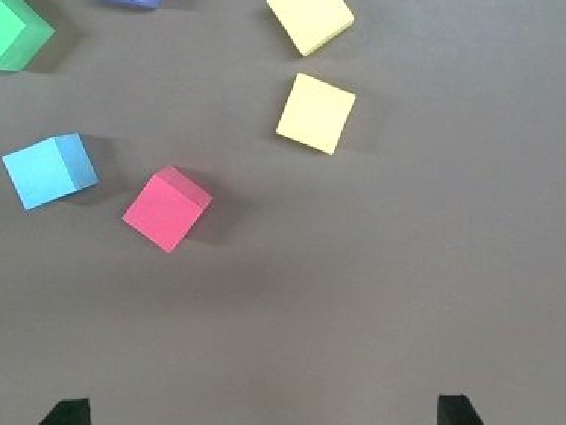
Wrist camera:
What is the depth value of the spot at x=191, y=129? 64.1 centimetres.
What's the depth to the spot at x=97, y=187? 66.3 centimetres.
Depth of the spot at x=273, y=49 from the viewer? 61.6 centimetres.
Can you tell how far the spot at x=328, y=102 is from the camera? 56.5 centimetres.
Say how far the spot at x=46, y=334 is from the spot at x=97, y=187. 19.1 centimetres.
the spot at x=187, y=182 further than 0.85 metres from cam No.
